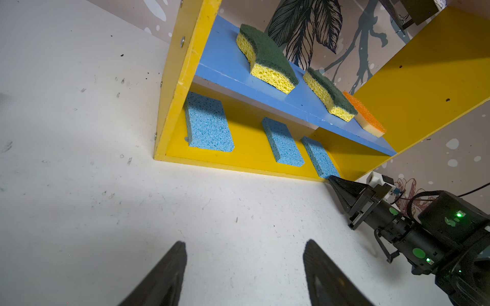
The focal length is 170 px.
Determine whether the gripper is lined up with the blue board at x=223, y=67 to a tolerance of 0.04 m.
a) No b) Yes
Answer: a
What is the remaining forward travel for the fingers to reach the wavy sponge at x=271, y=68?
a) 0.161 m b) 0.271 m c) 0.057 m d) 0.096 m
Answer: a
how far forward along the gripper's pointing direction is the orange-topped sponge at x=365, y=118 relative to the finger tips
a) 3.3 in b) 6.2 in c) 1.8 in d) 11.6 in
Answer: d
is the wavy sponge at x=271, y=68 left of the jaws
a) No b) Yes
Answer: a
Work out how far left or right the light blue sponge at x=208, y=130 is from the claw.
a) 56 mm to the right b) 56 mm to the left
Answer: b
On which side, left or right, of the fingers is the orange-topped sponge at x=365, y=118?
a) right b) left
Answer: a
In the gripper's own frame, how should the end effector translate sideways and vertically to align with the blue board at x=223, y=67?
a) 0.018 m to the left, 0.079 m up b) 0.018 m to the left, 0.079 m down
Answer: a
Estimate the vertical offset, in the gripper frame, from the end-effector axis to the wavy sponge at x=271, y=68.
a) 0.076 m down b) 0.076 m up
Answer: b
